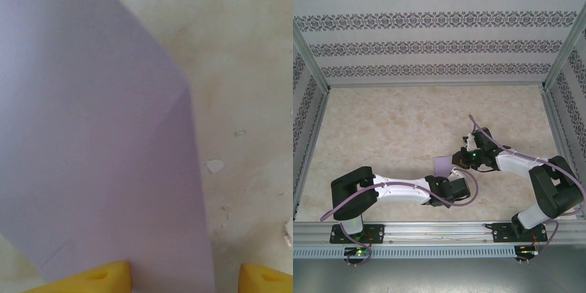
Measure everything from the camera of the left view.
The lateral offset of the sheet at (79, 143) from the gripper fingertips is 4.6cm left.
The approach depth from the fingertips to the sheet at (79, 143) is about 4.6cm.
